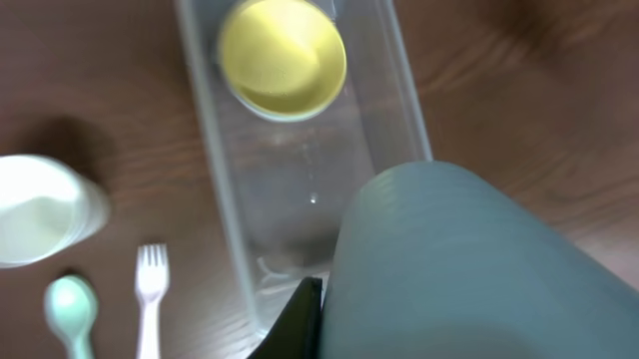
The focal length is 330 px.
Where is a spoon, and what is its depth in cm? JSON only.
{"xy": [70, 297], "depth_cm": 28.5}
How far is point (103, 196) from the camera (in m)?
0.305
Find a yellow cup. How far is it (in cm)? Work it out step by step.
Location: (283, 53)
Edge pixels: (220, 60), (345, 60)
Apparent size = 345 − 220 = 125 px
True size ≈ 11.6 cm
Depth = focal length × true size ÷ apparent size = 330 × 11.6 ÷ 125 = 30.6 cm
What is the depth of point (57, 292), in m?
0.283
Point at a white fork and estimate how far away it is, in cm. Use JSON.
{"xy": [152, 273], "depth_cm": 31.0}
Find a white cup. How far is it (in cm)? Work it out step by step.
Location: (54, 203)
Edge pixels: (54, 160), (54, 253)
Apparent size = 253 − 160 = 93 px
True size ≈ 6.6 cm
Depth = focal length × true size ÷ apparent size = 330 × 6.6 ÷ 93 = 23.4 cm
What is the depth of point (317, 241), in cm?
35.8
